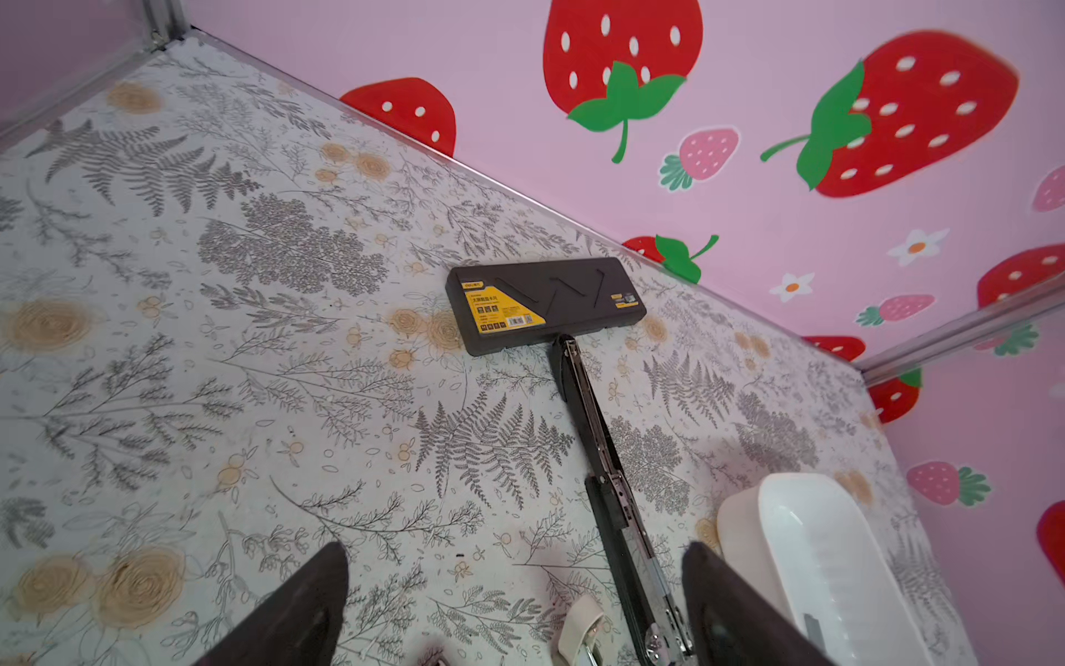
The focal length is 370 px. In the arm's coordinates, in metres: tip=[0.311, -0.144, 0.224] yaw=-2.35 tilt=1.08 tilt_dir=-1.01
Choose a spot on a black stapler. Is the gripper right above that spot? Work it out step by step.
Black stapler: at (605, 461)
Spot straight below the gripper: (394, 591)
Gap right in the picture ≈ 0.176 m
Gap up in the picture ≈ 0.096 m
Picture right, in the arm's axes = (cos(yaw), sin(yaw)) = (cos(-2.35), sin(-2.35)) = (-0.703, -0.711)
Picture up, in the arm's axes = (-sin(yaw), cos(yaw)) = (0.711, -0.703)
Move = gap right · picture right + gap up · picture up = 0.176 · (-0.703, -0.711) + 0.096 · (0.711, -0.703) = (-0.055, -0.193) m
Goal = tip + move = (0.311, -0.144) + (-0.055, -0.193) = (0.256, -0.337) m
Length of the move = √((-0.055)² + (-0.193)²) = 0.201 m
Lined up (within 0.02 m)? 0.201 ≥ 0.02, so no
